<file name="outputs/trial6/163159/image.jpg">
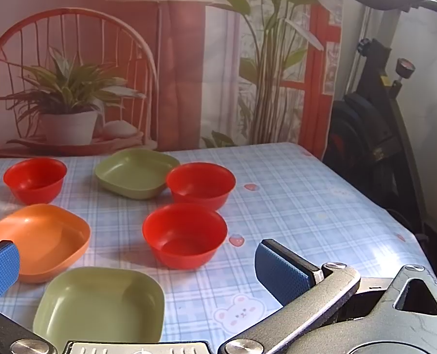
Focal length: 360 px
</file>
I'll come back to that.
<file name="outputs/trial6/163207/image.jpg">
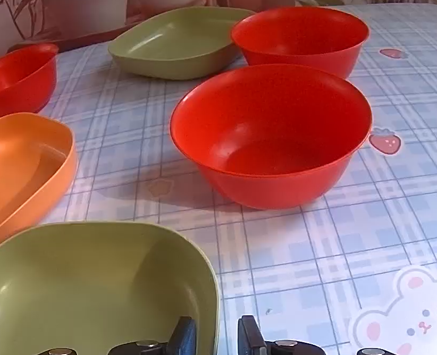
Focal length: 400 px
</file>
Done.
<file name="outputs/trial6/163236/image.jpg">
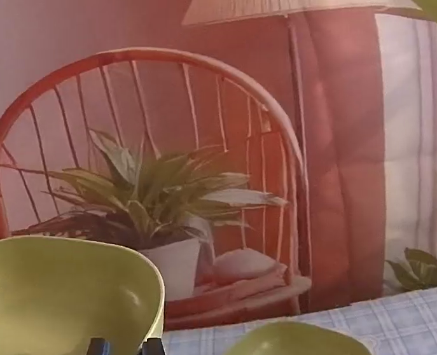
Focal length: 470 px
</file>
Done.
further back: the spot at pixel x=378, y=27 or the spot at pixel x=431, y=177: spot at pixel x=431, y=177
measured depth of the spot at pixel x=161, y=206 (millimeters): 599
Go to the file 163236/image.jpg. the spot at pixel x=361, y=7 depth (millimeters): 524
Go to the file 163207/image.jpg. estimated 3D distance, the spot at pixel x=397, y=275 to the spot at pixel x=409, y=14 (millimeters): 433
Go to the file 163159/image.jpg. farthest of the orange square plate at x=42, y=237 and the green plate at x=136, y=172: green plate
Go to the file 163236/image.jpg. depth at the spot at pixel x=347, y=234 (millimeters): 647
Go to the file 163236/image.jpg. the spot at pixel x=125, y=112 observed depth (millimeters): 550
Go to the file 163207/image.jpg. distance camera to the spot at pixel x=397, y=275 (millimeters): 194
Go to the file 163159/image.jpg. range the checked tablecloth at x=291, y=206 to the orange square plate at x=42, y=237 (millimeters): 434
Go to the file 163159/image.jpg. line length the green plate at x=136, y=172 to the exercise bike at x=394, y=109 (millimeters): 706
